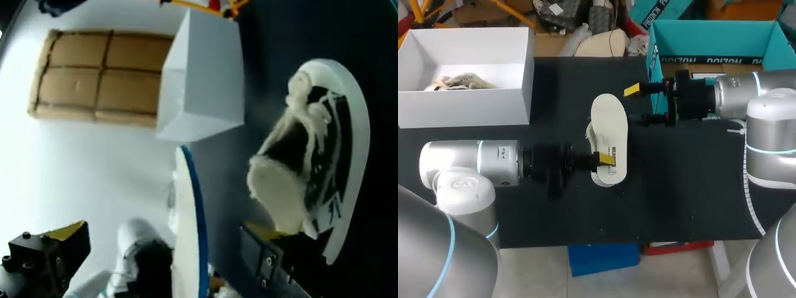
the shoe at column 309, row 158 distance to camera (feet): 0.5
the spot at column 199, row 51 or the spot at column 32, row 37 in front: spot at column 199, row 51
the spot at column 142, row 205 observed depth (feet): 5.0
